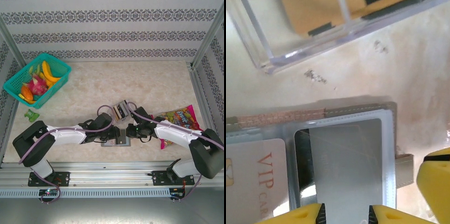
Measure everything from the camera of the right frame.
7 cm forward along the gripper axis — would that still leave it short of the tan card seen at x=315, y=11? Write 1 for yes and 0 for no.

0

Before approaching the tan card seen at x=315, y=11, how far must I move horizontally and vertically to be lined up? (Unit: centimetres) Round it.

Left by 1 cm, then up by 8 cm.

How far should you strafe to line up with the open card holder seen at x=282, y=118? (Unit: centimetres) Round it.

Left by 3 cm.

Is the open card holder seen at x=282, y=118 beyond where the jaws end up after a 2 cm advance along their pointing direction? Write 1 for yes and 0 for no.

1

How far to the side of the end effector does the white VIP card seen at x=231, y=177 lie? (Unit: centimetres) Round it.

Left by 5 cm.

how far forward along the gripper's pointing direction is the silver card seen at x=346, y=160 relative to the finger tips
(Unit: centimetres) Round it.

Roughly 3 cm.

